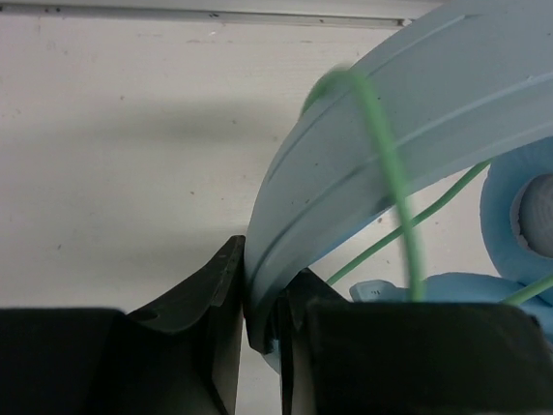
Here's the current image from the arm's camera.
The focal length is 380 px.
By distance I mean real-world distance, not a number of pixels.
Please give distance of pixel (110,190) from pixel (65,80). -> Approximately 10.6 cm.
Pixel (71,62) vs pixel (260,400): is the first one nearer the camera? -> Yes.
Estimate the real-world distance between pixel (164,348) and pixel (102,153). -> Approximately 33.6 cm.
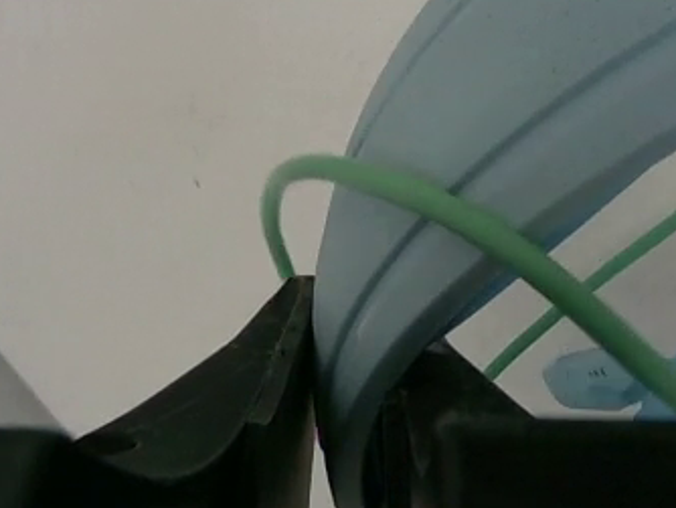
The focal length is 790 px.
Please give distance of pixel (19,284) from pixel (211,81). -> Approximately 23.4 cm.
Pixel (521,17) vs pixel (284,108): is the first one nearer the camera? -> Yes.
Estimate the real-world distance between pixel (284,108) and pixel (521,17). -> Approximately 30.4 cm.
